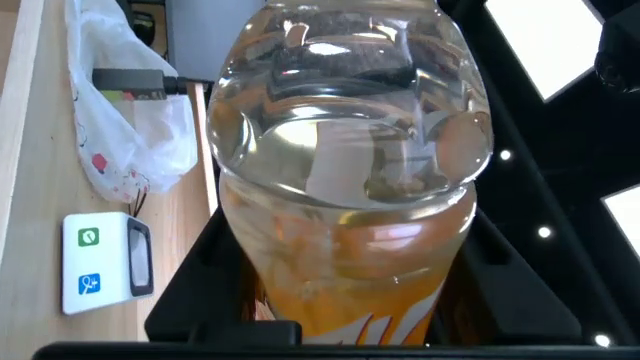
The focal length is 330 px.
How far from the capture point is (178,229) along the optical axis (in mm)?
791

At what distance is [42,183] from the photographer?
0.32 meters

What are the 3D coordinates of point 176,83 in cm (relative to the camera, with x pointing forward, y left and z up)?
(59.4, 25.6, 17.6)

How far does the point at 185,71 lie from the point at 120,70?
0.37 metres

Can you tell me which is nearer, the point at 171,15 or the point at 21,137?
the point at 21,137

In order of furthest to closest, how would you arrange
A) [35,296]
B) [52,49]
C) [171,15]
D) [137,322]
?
[171,15], [137,322], [52,49], [35,296]

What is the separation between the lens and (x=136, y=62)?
0.60 metres

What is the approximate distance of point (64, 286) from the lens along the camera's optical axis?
292mm

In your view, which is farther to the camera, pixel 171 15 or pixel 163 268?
pixel 171 15

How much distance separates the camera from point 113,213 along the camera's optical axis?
0.33 metres

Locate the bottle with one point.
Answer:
(344, 190)

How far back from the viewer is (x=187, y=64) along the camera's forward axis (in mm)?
899

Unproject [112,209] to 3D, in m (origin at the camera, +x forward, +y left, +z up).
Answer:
(0.553, 0.347, -0.049)

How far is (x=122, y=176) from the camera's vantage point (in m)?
0.48

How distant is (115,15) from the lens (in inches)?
20.48

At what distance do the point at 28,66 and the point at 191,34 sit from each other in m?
0.69

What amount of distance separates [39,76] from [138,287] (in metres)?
0.24

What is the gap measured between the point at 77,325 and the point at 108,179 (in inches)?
7.64
